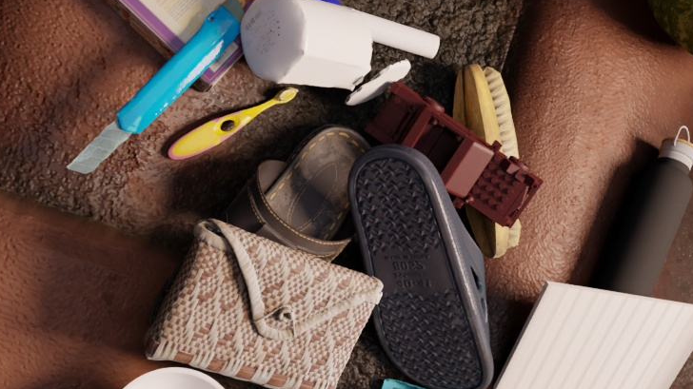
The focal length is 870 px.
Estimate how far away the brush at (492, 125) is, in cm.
88.1
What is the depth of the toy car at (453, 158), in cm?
82.2
